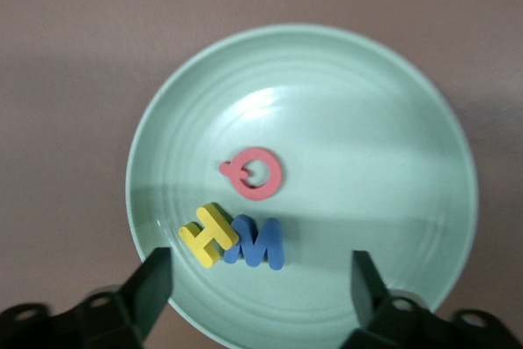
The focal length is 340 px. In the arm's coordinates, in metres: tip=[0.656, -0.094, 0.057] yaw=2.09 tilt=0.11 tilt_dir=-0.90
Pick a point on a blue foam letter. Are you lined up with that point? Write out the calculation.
Blue foam letter: pixel (268, 242)
Spot straight below the gripper: (275, 232)
Gap right in the image ~ -0.005 m
Gap up in the image ~ -0.006 m
Image right, in the arm's axes = (cos(yaw), sin(yaw)) = (cos(2.09), sin(2.09)) = (-0.496, 0.868)
Image up, in the arm's axes = (-sin(yaw), cos(yaw)) = (-0.868, -0.496)
Move = gap right * image right + gap up * image up = -0.005 * (-0.496, 0.868) + (-0.006) * (-0.868, -0.496) = (0.008, -0.001) m
Goal = tip + move = (0.656, -0.094) + (0.008, -0.001) = (0.664, -0.095) m
Length of the move = sqrt(0.008**2 + (-0.001)**2) = 0.008 m
Lined up (within 0.02 m)? 0.008 < 0.02, so yes
